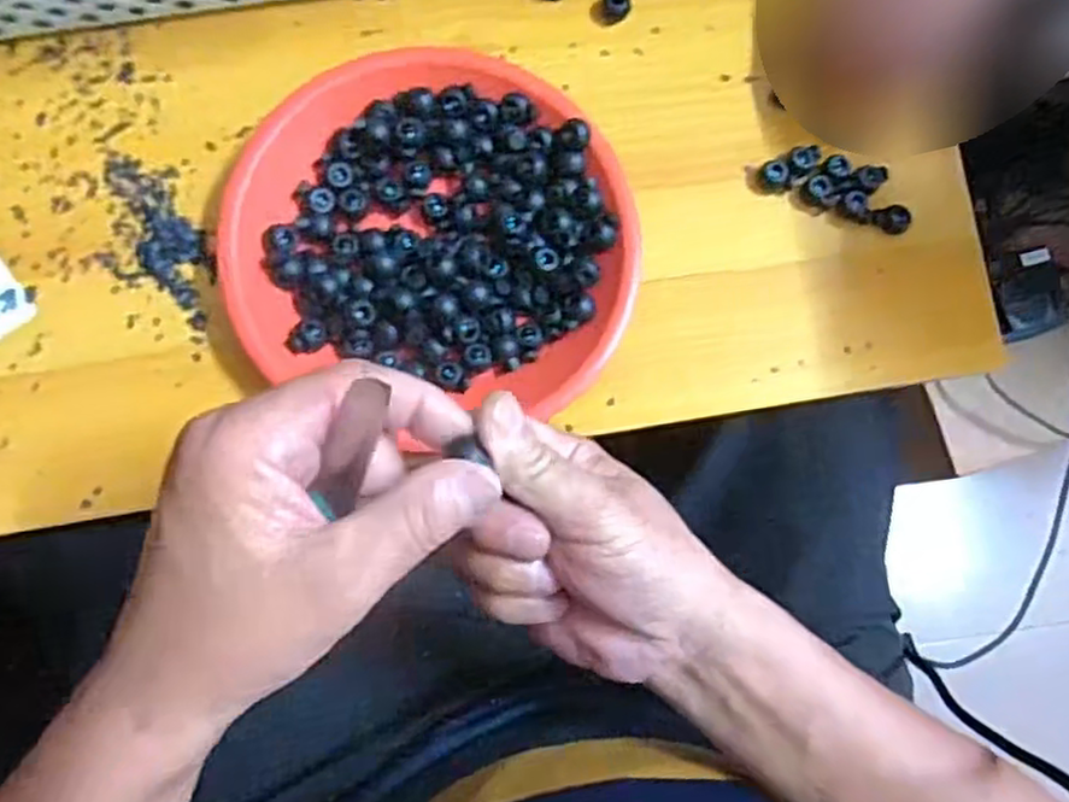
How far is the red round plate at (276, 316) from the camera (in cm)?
41.4
